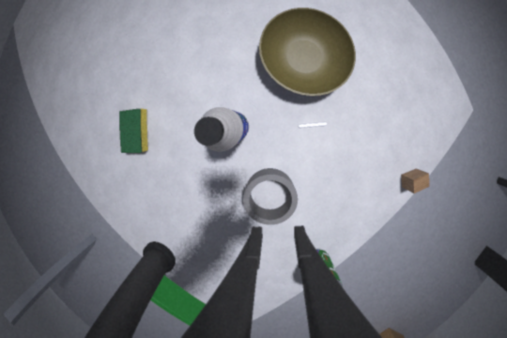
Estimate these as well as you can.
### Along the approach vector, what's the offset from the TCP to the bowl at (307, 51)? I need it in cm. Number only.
25.1

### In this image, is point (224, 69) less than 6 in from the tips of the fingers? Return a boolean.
False

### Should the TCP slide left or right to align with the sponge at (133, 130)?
left

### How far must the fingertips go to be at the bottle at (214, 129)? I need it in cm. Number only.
11.9

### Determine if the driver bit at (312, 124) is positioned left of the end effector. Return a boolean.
False

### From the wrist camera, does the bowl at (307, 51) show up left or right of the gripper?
right

